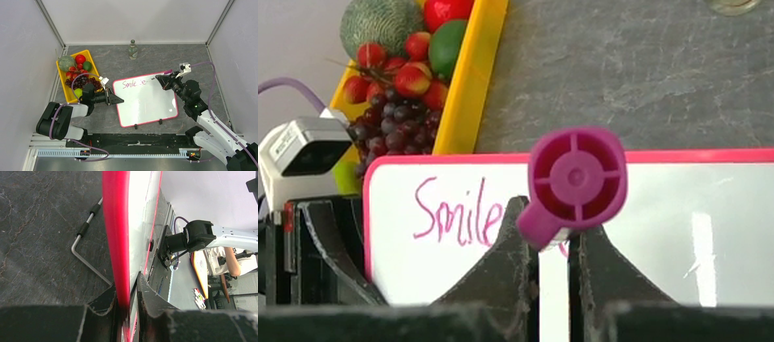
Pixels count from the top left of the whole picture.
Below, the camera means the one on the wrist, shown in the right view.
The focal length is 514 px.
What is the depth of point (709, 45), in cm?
48.9
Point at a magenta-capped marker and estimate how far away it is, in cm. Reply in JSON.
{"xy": [575, 179], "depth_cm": 8.8}
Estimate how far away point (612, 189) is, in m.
0.09
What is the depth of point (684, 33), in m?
0.51
